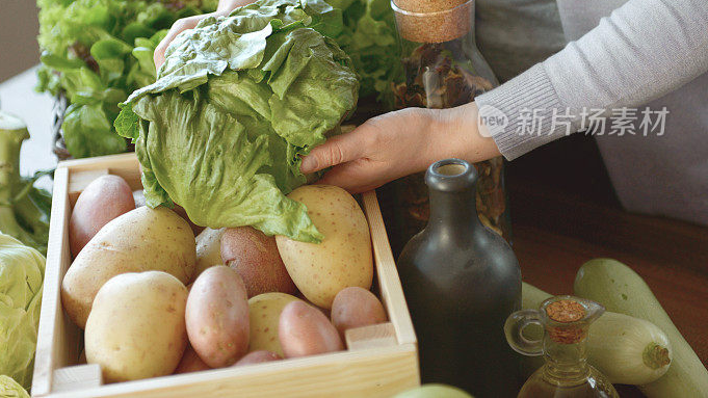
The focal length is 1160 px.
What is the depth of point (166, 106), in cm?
88.9
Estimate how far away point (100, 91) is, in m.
1.167
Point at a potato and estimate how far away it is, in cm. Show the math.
Position in the image: (128, 256)
Edge pixels: (61, 291), (187, 223)
Span in the image = √((187 - 61)² + (291 - 223)²) = 143 px
Actual span ≈ 10.7 cm
Depth = focal length × actual span / span in the image = 1160 × 10.7 / 143 = 86.8 cm
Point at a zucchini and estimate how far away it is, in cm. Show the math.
Position in the image: (619, 344)
Edge pixels: (523, 293), (667, 369)
Span in the image = √((667 - 523)² + (369 - 293)²) = 163 px
Actual span ≈ 12.1 cm
Depth = focal length × actual span / span in the image = 1160 × 12.1 / 163 = 86.1 cm
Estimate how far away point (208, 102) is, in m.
0.884
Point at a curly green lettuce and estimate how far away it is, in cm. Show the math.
Position in the image: (242, 114)
Edge pixels: (180, 204), (319, 0)
Span in the image = √((319 - 180)² + (204 - 0)²) = 247 px
Actual span ≈ 18.8 cm
Depth = focal length × actual span / span in the image = 1160 × 18.8 / 247 = 88.3 cm
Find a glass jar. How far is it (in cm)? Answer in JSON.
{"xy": [442, 74], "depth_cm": 98.0}
